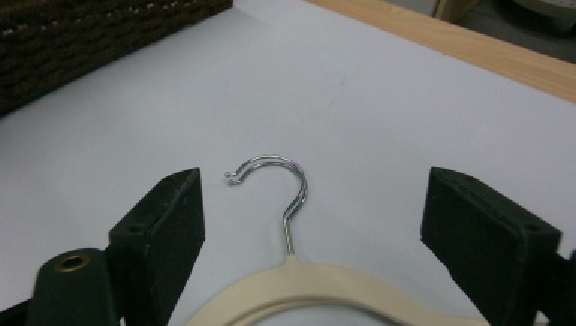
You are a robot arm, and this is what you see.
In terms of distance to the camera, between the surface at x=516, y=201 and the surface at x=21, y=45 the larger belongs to the surface at x=21, y=45.
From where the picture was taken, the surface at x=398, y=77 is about 288 millimetres away.
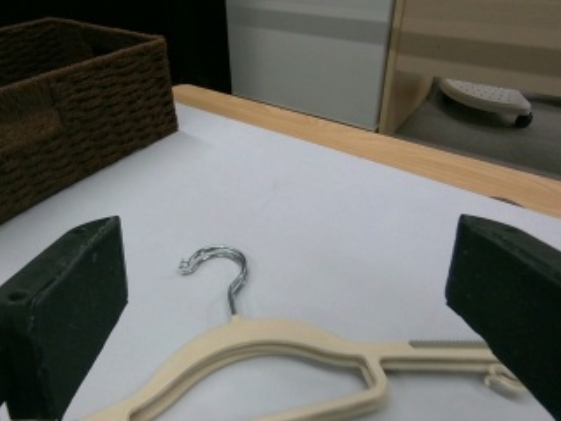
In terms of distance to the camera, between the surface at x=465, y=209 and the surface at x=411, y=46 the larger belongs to the surface at x=411, y=46.
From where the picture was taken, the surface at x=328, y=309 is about 277 millimetres away.
